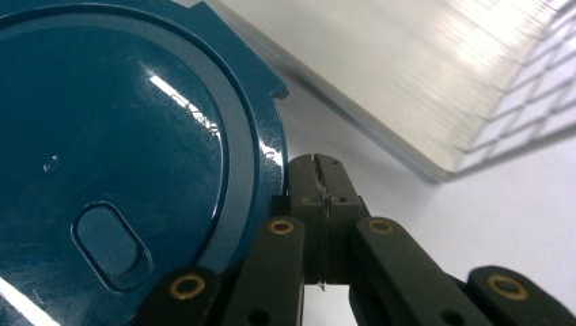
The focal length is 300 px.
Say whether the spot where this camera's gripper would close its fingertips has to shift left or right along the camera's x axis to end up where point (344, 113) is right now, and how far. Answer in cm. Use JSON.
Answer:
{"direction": "right", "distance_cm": 2.7}

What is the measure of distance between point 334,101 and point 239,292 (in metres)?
0.148

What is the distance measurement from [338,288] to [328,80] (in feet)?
0.383

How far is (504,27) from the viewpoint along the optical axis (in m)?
0.196

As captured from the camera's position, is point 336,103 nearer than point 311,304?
No

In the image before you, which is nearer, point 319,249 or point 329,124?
point 319,249

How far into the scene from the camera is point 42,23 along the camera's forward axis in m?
0.096

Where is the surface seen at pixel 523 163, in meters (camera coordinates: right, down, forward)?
(0.148, 0.001, 0.184)

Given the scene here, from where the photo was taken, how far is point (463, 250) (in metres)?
0.167

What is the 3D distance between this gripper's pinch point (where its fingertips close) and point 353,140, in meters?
0.078

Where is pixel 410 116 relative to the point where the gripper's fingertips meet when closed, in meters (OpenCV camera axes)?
(0.063, -0.034, 0.060)

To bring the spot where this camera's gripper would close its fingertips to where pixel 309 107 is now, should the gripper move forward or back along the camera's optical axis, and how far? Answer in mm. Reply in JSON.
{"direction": "forward", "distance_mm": 73}

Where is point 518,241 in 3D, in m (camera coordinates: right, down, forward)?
(0.135, 0.046, 0.171)

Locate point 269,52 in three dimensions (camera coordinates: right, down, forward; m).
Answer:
(-0.011, -0.071, 0.190)

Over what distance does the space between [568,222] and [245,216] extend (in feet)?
0.662

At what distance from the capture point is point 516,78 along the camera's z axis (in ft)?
0.614

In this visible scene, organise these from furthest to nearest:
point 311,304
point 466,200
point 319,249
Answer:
point 466,200 > point 311,304 > point 319,249

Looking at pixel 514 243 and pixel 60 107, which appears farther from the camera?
pixel 514 243

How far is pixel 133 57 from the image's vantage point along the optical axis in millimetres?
98

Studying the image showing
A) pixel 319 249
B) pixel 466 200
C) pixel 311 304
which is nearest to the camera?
pixel 319 249

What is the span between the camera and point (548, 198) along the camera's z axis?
179mm

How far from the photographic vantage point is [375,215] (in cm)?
16.9

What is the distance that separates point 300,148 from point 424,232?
8.6 cm

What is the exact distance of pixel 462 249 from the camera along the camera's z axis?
0.167 m

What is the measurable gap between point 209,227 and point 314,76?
12.0 centimetres

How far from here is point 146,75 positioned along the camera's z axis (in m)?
0.097

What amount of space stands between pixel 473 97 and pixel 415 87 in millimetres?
37
